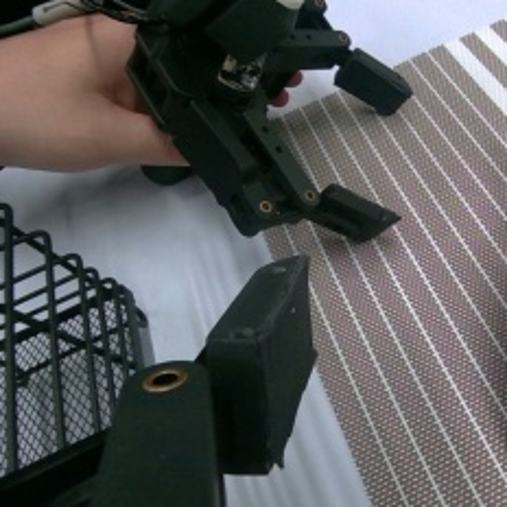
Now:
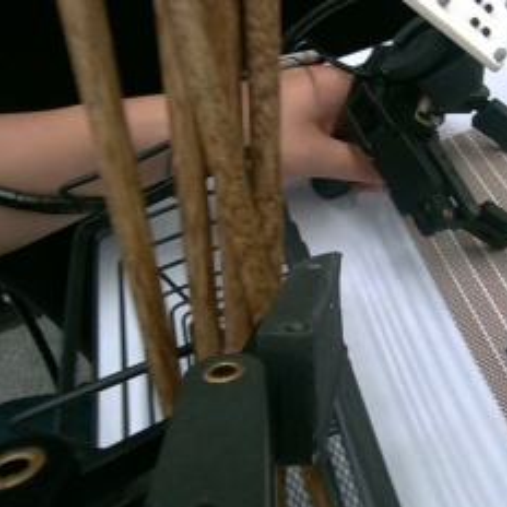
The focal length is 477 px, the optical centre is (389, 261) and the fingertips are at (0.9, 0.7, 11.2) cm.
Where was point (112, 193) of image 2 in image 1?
out of view
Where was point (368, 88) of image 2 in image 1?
[143, 40]
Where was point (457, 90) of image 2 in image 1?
[259, 40]
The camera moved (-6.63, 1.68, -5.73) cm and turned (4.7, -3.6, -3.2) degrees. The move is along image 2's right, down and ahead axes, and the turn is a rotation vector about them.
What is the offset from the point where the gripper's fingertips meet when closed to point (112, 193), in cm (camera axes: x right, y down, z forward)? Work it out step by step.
Match in image 1: out of view, so can't triangulate
Estimated depth ≈ 9.9 cm
Right of the camera = (x − centre x) × depth ÷ focal length = (112 − 389) × 9.9 ÷ 477 = -5.7 cm
Down from the camera = (y − centre y) × depth ÷ focal length = (193 − 261) × 9.9 ÷ 477 = -1.4 cm
Offset = (right, down, depth) − fingertips = (-5.7, -1.4, 9.9) − (0.9, 0.7, 11.2) = (-6.6, -2.1, -1.3) cm
Between the fingers? no
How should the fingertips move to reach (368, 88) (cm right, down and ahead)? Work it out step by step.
Match in image 1: (143, 40)
Lens distortion: small
With the camera's turn undone = (143, 40) rotated by (-4.7, 3.6, 3.2) degrees = (198, 80)
Disparity in x = 198 − 368 = -170 px
Pixels from centre = 198 − 389 = -191 px
Depth = (focal length × move right − pixels from centre × move ahead) ÷ disparity = (477 × (-6.63) − (-191) × (-5.73)) ÷ (-170) = (-3162.51 − 1094.43) ÷ (-170) = -4256.94 ÷ (-170) = 25.0 cm
Right of the camera = (x − centre x) × depth ÷ focal length = (368 − 389) × 25.0 ÷ 477 = -1.1 cm
Down from the camera = (y − centre y) × depth ÷ focal length = (88 − 261) × 25.0 ÷ 477 = -9.1 cm
Offset = (right, down, depth) − fingertips = (-1.1, -9.1, 25.0) − (0.9, 0.7, 11.2) = (-2.0, -9.8, 13.8) cm
Between the fingers? no
